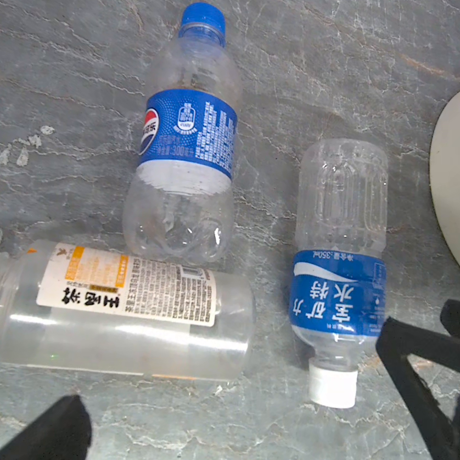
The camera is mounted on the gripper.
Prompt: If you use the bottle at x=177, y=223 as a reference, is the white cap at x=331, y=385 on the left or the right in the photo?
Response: right

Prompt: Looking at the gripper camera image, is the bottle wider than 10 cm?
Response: nope

